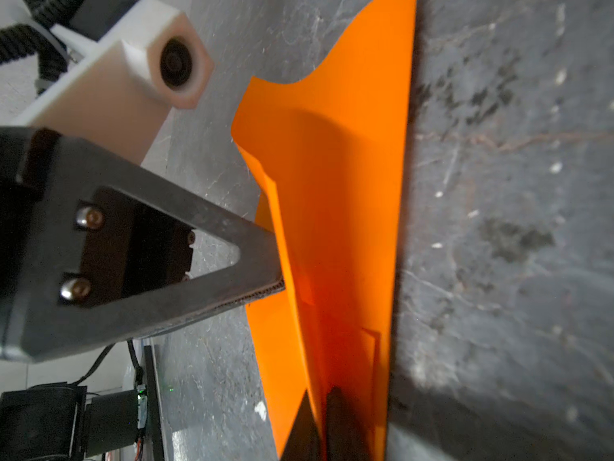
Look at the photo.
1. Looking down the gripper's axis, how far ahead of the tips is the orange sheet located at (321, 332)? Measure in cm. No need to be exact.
1
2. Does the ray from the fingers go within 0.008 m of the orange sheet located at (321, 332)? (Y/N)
N
